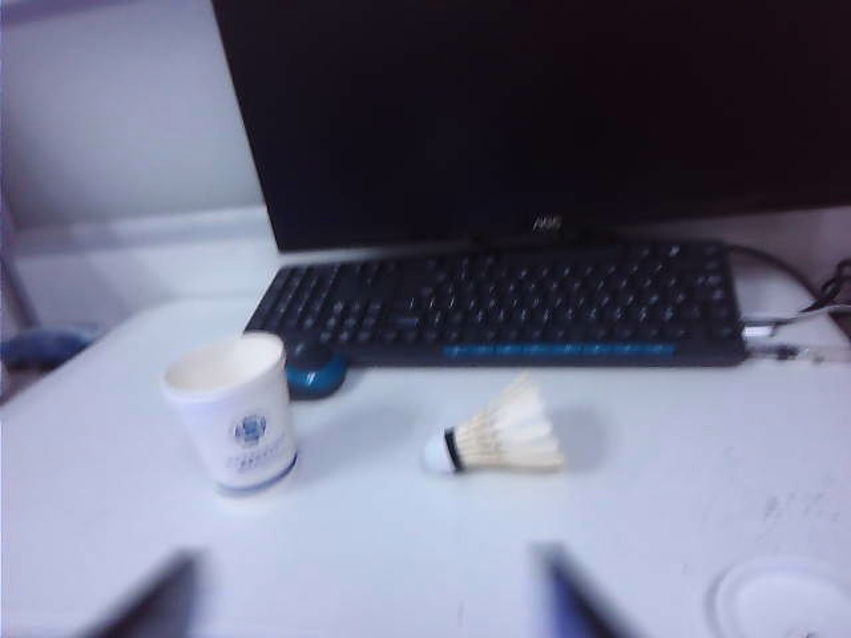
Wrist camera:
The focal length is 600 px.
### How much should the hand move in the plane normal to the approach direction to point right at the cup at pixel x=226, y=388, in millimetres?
114mm to the left; 136mm down

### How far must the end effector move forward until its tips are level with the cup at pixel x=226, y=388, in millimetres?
211mm

